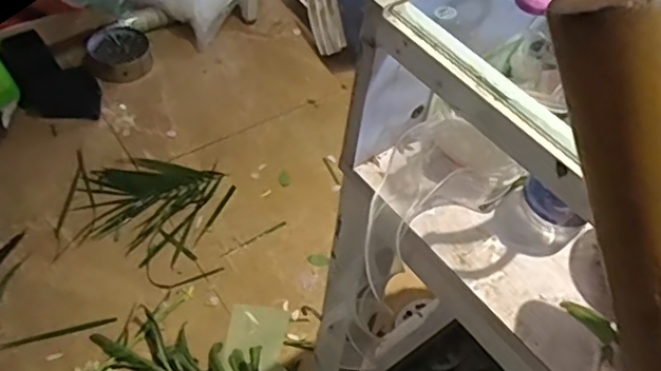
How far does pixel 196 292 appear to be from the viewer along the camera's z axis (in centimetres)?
111.0

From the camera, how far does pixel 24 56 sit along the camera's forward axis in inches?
53.63

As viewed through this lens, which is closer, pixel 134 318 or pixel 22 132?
pixel 134 318

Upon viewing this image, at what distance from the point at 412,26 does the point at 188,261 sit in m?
0.850

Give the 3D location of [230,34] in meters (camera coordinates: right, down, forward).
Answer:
(-0.259, -0.394, 1.584)

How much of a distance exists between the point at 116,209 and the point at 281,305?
38.8 centimetres

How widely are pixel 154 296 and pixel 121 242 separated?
13.8 centimetres

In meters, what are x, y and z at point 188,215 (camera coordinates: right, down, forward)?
(-0.282, 0.060, 1.211)

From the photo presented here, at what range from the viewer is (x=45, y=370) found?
39.20 inches

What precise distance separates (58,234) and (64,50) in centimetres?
48.4

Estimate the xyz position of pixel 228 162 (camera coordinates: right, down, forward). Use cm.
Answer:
(-21.6, -4.8, 129.4)

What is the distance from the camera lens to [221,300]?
110.8 cm

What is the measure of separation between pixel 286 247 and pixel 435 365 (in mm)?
357

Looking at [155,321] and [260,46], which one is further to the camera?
[260,46]

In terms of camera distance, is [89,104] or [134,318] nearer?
[134,318]

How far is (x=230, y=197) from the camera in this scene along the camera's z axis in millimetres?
1245

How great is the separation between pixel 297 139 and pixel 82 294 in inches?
21.34

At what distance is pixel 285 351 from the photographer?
1042 millimetres

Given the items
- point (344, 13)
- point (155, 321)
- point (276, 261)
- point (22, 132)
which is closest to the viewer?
point (155, 321)

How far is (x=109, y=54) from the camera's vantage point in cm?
145.1

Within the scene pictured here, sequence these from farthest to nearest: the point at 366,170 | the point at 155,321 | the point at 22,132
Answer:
the point at 22,132 → the point at 155,321 → the point at 366,170

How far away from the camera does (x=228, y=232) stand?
120.1 cm

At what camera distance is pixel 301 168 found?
1.300 metres
